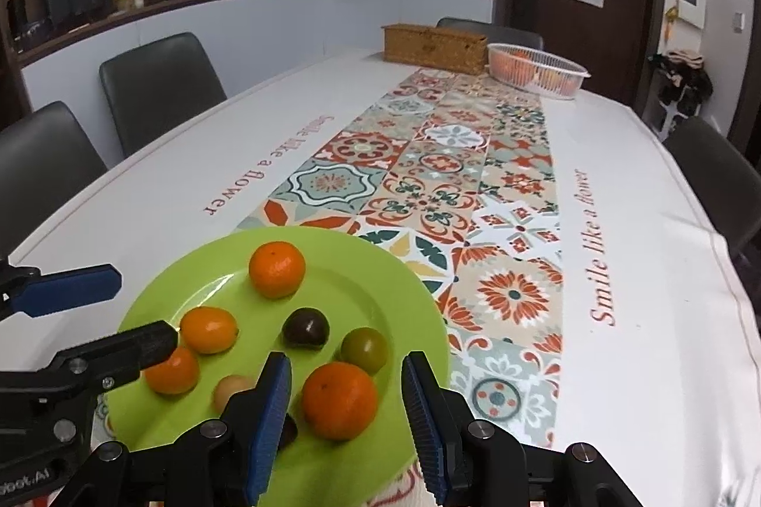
the small dark fruit @ (307, 327) width: 1 inch
dist the small dark fruit @ (307, 327) to the green plate @ (356, 282): 2 inches
farther item, the small dark fruit @ (307, 327) vs the green plate: The green plate
